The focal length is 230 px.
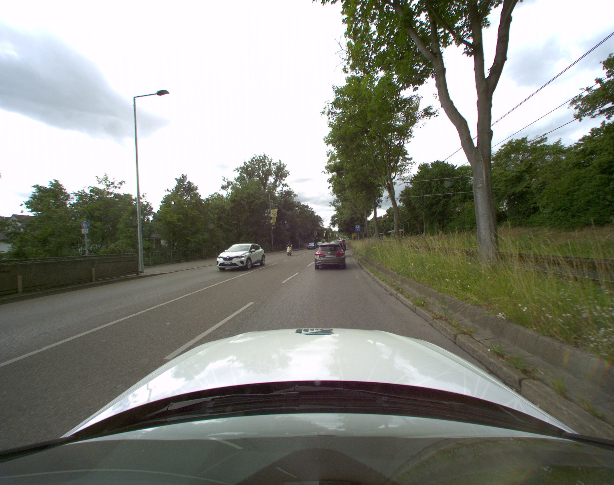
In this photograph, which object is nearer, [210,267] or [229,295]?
[229,295]

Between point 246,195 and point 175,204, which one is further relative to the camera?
point 246,195

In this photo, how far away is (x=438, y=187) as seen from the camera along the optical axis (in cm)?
3675

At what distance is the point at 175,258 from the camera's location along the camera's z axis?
23191mm

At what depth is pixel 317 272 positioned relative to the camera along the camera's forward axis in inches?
465

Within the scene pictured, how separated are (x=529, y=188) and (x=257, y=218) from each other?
33.6 meters

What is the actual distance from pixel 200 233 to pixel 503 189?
3170 cm

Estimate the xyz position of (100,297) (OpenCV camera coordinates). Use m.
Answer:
(-6.36, 1.67, 6.95)

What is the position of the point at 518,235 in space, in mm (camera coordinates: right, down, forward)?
(19046, -557, 21158)

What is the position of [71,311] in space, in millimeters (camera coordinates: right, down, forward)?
(-5561, 1617, 5333)

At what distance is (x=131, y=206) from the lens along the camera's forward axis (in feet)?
66.7

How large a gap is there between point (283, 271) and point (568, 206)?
69.4ft

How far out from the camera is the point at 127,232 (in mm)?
20306

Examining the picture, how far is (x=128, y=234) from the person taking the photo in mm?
19256

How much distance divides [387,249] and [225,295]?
7.75m

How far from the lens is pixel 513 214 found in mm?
23916

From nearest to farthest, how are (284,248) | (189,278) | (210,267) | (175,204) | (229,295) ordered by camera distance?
(229,295)
(189,278)
(210,267)
(175,204)
(284,248)

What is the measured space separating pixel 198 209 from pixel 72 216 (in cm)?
1164

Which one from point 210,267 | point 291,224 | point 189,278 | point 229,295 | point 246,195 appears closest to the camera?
point 229,295

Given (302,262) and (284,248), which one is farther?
(284,248)

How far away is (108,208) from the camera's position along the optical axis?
24312 millimetres

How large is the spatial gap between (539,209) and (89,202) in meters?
40.7

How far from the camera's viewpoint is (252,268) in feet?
45.7
